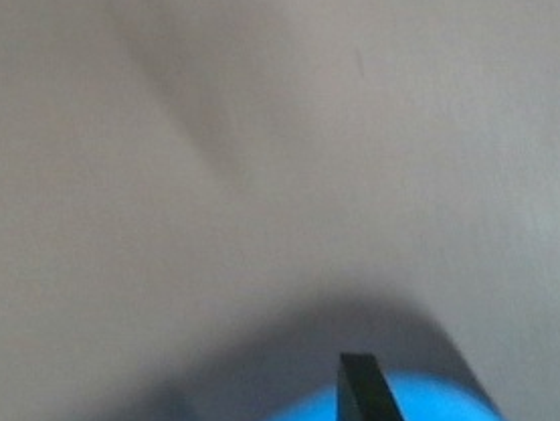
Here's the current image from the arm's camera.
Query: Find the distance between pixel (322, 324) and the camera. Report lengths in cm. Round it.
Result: 25 cm or so.
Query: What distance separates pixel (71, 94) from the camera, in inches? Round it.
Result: The depth is 9 in.
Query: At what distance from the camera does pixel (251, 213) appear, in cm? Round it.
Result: Looks like 24 cm.
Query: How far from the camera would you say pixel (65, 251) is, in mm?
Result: Roughly 242 mm.
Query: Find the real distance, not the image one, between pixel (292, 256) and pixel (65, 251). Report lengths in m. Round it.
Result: Somewhere around 0.07 m.
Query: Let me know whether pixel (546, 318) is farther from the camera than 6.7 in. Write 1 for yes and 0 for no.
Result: 1
